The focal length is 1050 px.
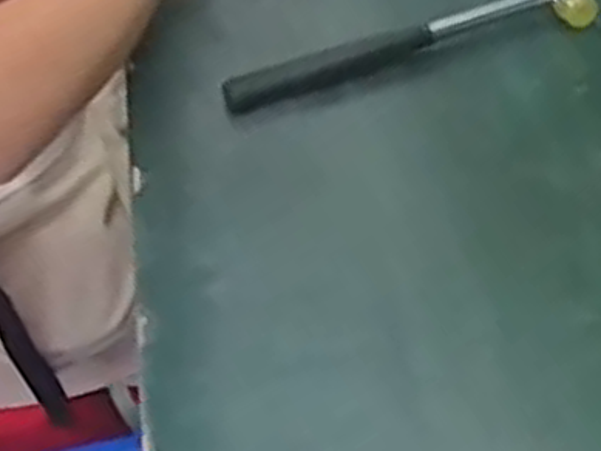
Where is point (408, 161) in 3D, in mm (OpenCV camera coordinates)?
(66, -38, 635)

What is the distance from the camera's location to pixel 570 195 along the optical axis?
1.980 ft

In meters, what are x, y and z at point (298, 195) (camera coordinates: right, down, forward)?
(0.001, -0.017, 0.621)

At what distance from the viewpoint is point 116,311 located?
0.87 m

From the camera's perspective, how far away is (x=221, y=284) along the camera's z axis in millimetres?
586

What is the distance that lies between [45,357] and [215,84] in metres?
0.30

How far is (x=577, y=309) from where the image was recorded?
0.54m

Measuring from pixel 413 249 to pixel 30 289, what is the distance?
37.1 centimetres

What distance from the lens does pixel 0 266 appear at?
840 millimetres

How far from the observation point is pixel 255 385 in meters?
0.53

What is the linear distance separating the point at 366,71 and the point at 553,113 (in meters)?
0.13

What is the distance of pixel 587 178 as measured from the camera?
0.61 m

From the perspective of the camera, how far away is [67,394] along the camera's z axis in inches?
36.97

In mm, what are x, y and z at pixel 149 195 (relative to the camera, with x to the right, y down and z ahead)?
(-82, -16, 636)

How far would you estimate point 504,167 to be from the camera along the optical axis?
0.62 m
